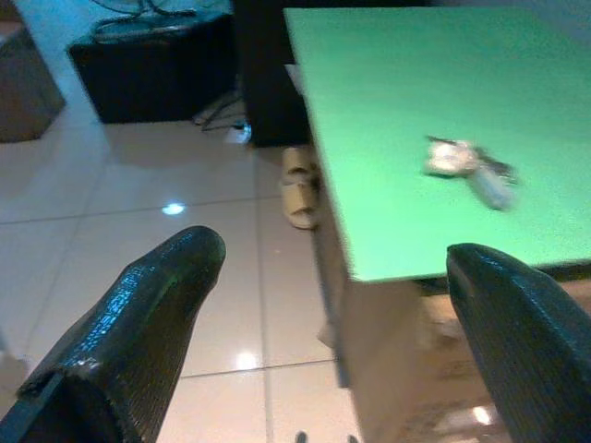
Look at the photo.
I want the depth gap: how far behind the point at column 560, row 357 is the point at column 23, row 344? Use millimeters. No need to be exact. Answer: 770 millimetres
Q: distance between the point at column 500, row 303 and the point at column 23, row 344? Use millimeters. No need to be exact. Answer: 1030 millimetres
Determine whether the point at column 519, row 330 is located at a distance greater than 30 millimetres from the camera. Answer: yes
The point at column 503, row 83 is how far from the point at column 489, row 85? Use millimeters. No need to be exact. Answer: 24 millimetres
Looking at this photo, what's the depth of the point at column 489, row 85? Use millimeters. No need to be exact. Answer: 503 millimetres
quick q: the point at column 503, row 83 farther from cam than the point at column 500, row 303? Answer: yes
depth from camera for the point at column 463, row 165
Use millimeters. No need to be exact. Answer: 348 millimetres
